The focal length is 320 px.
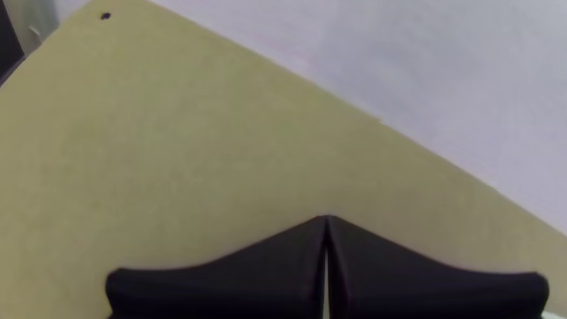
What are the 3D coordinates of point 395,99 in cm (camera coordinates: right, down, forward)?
(10.9, -5.8, 30.0)

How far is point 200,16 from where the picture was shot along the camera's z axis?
0.323m

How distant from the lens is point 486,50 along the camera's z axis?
21.2cm

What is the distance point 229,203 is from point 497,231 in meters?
0.152

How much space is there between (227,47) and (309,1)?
0.410 feet

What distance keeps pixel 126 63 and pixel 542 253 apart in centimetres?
28.1

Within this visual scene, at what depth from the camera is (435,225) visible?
0.497 feet

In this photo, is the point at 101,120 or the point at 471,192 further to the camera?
the point at 471,192

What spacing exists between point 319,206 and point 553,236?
17.9cm

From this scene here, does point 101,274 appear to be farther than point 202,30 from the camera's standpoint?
No

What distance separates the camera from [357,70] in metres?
0.293

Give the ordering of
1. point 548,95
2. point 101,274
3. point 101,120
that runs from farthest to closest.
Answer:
point 548,95, point 101,120, point 101,274

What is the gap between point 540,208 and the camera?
1.021 ft

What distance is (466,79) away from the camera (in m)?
0.243

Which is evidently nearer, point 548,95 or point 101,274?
point 101,274

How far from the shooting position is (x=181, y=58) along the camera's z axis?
163 millimetres

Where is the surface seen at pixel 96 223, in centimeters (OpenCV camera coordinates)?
(-8.0, 2.8, 11.8)

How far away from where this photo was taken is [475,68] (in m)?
0.230

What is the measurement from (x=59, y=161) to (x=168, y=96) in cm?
6.4

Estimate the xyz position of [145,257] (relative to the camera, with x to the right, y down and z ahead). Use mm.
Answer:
(-56, 40, 118)

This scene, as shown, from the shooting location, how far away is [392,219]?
0.486 ft

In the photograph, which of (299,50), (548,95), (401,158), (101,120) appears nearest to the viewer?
(101,120)

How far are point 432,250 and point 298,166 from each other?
0.260 ft
